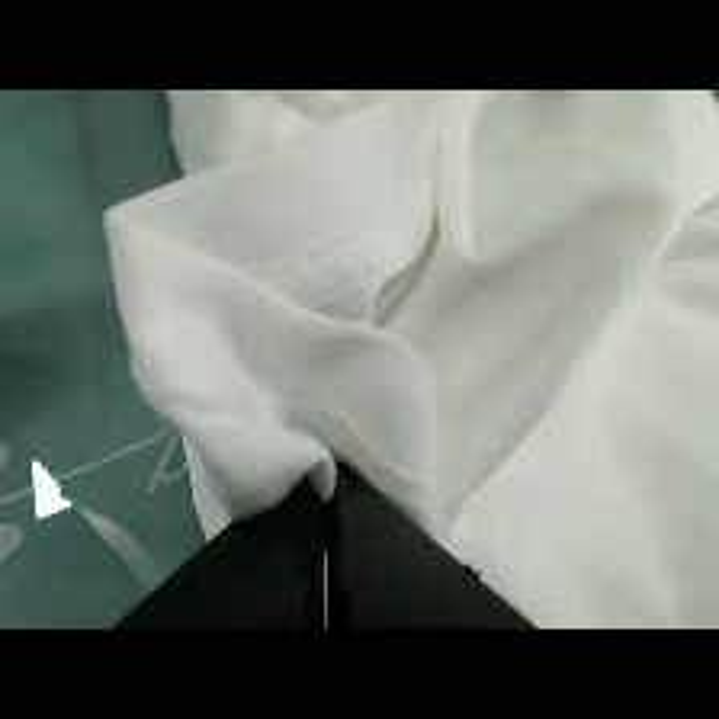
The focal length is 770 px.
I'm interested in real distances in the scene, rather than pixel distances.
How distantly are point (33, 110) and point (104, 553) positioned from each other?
10.5cm

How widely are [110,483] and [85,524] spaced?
11 mm

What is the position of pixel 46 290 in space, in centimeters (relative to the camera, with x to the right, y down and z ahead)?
(-6.1, -1.7, 16.2)

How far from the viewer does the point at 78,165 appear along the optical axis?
15.9cm

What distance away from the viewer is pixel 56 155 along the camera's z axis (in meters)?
0.155

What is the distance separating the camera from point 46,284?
0.531 feet

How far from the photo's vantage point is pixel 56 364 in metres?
0.169

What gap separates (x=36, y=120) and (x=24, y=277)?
31mm

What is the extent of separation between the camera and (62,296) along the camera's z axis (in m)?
0.166

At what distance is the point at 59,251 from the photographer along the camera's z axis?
16.2cm

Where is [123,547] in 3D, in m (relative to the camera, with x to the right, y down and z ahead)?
(-0.054, 0.045, 0.196)

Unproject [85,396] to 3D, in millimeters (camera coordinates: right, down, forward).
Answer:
(-57, 6, 177)

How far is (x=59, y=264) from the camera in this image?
0.163 metres

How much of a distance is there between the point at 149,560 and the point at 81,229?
9.0 centimetres

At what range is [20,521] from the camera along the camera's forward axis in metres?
0.174

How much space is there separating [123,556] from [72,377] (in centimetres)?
5.2

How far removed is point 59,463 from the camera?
17.7cm
